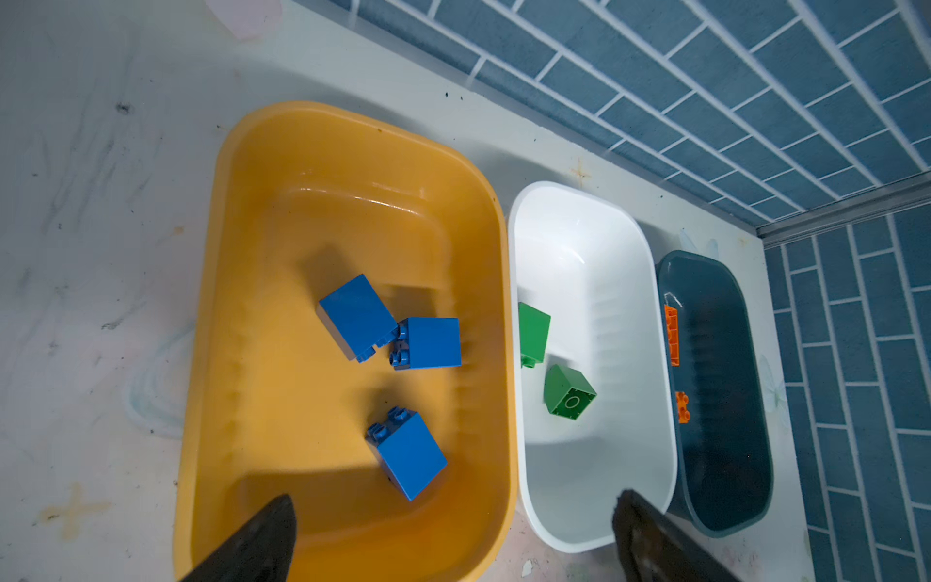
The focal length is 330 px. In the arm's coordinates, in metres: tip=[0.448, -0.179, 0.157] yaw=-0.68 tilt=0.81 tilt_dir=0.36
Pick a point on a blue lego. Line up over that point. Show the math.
Blue lego: at (402, 443)
Going straight down, the gripper lands at: (348, 442)
Error right in the image ≈ 0.026 m
Error up in the image ≈ 0.002 m
Image right, in the arm's axes = (cos(yaw), sin(yaw)) = (cos(-0.68), sin(-0.68)) = (0.778, -0.629)
Image up, in the arm's axes = (-sin(yaw), cos(yaw)) = (0.629, 0.778)
Move = error right × image right + error up × image up = 0.026 × (0.778, -0.629) + 0.002 × (0.629, 0.778) = (0.021, -0.015) m
Target = tip + move = (0.448, -0.179) + (0.021, -0.015) = (0.469, -0.194) m
Length of the move = √(0.021² + (-0.015)²) = 0.026 m
Lined up already (within 0.02 m)? 0.026 ≥ 0.02, so no
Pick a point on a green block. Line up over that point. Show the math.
Green block: at (570, 395)
Going straight down, the gripper lands at: (348, 442)
Error right in the image ≈ 0.178 m
Error up in the image ≈ 0.027 m
Image right, in the arm's axes = (cos(yaw), sin(yaw)) = (cos(-0.68), sin(-0.68)) = (0.778, -0.629)
Image up, in the arm's axes = (-sin(yaw), cos(yaw)) = (0.629, 0.778)
Move = error right × image right + error up × image up = 0.178 × (0.778, -0.629) + 0.027 × (0.629, 0.778) = (0.155, -0.091) m
Target = tip + move = (0.448, -0.179) + (0.155, -0.091) = (0.603, -0.270) m
Length of the move = √(0.155² + (-0.091)²) = 0.180 m
Lined up already (within 0.02 m)? 0.180 ≥ 0.02, so no
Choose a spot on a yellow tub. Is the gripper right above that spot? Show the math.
Yellow tub: at (341, 197)
Going straight down, the gripper lands at: (348, 442)
Error right in the image ≈ -0.016 m
Error up in the image ≈ 0.158 m
Image right, in the arm's axes = (cos(yaw), sin(yaw)) = (cos(-0.68), sin(-0.68)) = (0.778, -0.629)
Image up, in the arm's axes = (-sin(yaw), cos(yaw)) = (0.629, 0.778)
Move = error right × image right + error up × image up = -0.016 × (0.778, -0.629) + 0.158 × (0.629, 0.778) = (0.087, 0.133) m
Target = tip + move = (0.448, -0.179) + (0.087, 0.133) = (0.535, -0.046) m
Length of the move = √(0.087² + 0.133²) = 0.159 m
Lined up (within 0.02 m)? 0.159 ≥ 0.02, so no
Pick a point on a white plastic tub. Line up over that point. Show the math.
White plastic tub: at (583, 275)
Going straight down, the gripper lands at: (348, 442)
Error right in the image ≈ 0.226 m
Error up in the image ≈ 0.139 m
Image right, in the arm's axes = (cos(yaw), sin(yaw)) = (cos(-0.68), sin(-0.68)) = (0.778, -0.629)
Image up, in the arm's axes = (-sin(yaw), cos(yaw)) = (0.629, 0.778)
Move = error right × image right + error up × image up = 0.226 × (0.778, -0.629) + 0.139 × (0.629, 0.778) = (0.263, -0.034) m
Target = tip + move = (0.448, -0.179) + (0.263, -0.034) = (0.711, -0.213) m
Length of the move = √(0.263² + (-0.034)²) = 0.265 m
Lined up already (within 0.02 m)? 0.265 ≥ 0.02, so no
